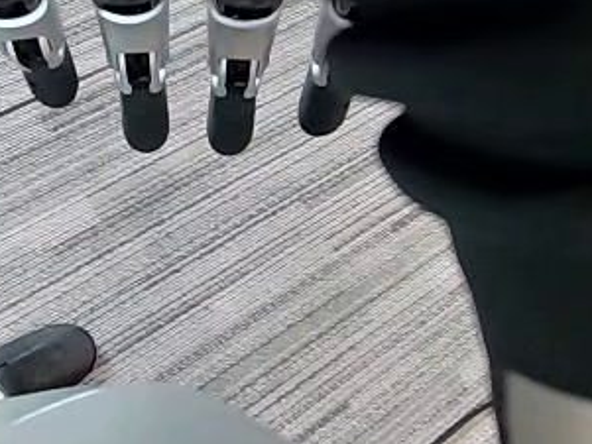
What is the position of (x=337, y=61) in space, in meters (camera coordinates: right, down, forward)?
(0.005, -0.019, 0.076)

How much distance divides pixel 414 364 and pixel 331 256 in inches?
5.91

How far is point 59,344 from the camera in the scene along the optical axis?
1.704 feet

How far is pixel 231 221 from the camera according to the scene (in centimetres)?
62.9

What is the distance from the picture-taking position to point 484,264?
7.4 cm

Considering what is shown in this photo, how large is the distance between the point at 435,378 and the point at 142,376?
32.8 centimetres

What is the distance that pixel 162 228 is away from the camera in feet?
1.955

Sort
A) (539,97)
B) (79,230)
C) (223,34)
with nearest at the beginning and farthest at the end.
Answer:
(539,97), (223,34), (79,230)

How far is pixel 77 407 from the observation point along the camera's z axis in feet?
0.715

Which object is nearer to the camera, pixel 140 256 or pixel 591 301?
pixel 591 301

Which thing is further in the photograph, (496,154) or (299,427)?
(299,427)

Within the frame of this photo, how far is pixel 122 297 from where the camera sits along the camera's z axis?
22.50 inches

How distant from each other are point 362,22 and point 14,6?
3.00 inches

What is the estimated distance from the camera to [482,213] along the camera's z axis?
0.068 meters

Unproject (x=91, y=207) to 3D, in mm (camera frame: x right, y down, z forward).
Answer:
(-197, -14, 571)

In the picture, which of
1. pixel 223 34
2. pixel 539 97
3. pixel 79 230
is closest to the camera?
pixel 539 97

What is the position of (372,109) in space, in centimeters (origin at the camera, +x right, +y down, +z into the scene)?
(8.6, -13.1, 73.2)

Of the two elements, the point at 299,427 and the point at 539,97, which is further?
the point at 299,427

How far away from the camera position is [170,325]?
58.6cm

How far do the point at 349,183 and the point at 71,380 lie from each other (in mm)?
360

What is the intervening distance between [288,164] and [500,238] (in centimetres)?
60.5

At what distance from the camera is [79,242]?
0.562 metres

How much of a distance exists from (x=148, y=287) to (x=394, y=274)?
279mm
